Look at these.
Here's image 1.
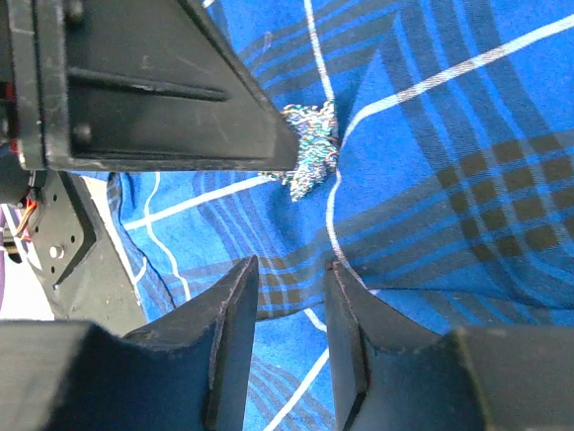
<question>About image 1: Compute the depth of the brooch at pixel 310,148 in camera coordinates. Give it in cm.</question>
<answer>The picture puts the brooch at pixel 310,148 at a depth of 15.4 cm.</answer>
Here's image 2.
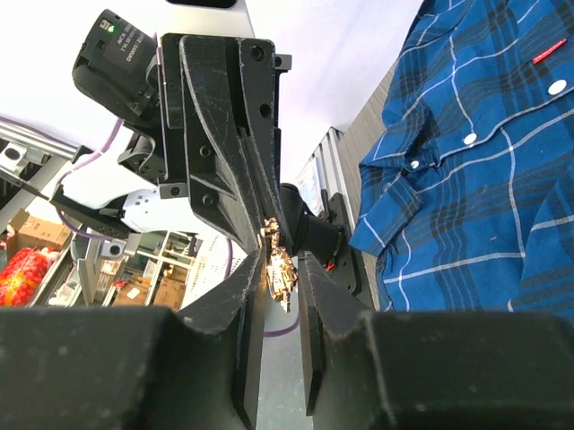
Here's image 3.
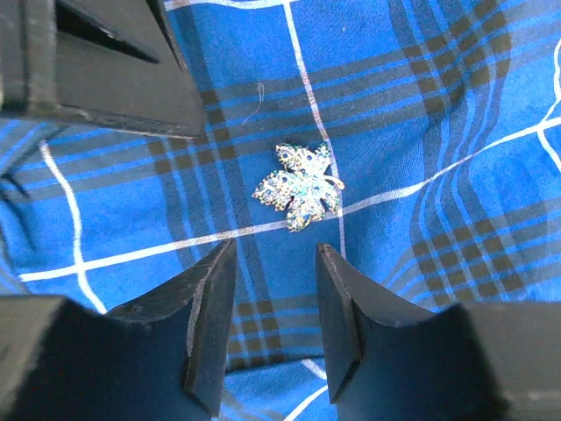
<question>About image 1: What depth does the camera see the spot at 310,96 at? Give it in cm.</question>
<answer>The picture puts the spot at 310,96 at a depth of 16.3 cm.</answer>
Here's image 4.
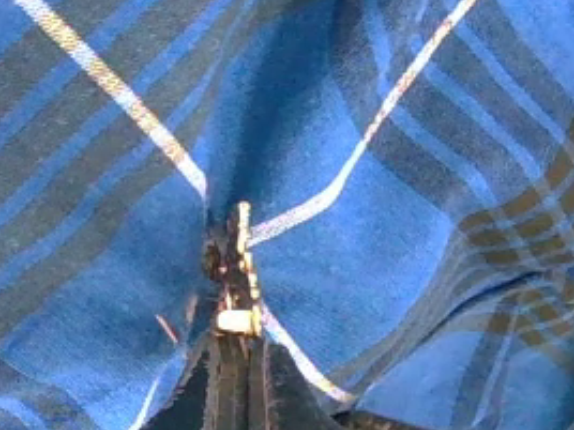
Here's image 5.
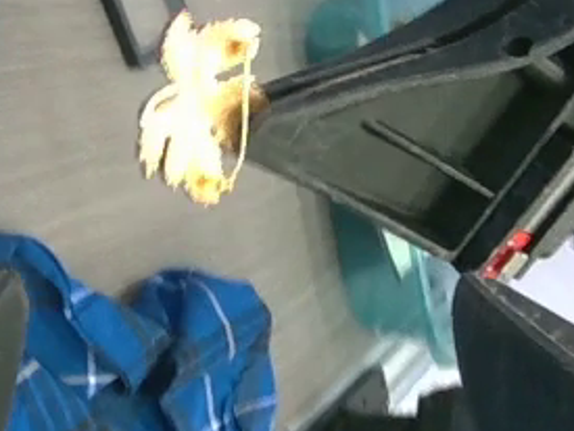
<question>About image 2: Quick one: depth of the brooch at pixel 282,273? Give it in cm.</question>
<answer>The camera is separated from the brooch at pixel 282,273 by 14.6 cm.</answer>
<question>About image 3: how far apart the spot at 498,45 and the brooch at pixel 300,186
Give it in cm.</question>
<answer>The real-world distance between the spot at 498,45 and the brooch at pixel 300,186 is approximately 9.5 cm.</answer>
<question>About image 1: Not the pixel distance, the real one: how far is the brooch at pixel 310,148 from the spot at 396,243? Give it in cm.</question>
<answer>The segment joining the brooch at pixel 310,148 and the spot at 396,243 has a length of 5.0 cm.</answer>
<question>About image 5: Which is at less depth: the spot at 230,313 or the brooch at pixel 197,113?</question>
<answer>Looking at the spot at 230,313 and the brooch at pixel 197,113, what sits nearer the lens is the brooch at pixel 197,113.</answer>
